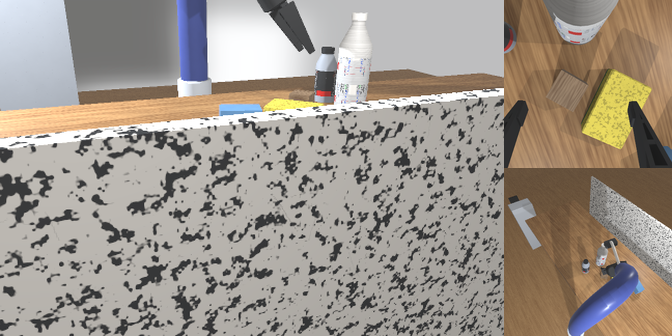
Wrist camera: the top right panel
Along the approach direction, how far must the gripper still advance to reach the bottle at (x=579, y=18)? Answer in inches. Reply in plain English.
The along-axis distance from the fingertips to the bottle at (x=579, y=18) works out to 1.0 inches.
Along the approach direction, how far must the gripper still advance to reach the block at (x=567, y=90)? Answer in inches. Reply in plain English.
The along-axis distance from the fingertips to the block at (x=567, y=90) works out to 2.8 inches.
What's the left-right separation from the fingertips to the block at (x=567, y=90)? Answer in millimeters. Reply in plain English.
Taken left-right from the claw, the block at (x=567, y=90) is located 21 millimeters to the left.
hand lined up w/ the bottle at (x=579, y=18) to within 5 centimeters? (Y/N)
N.
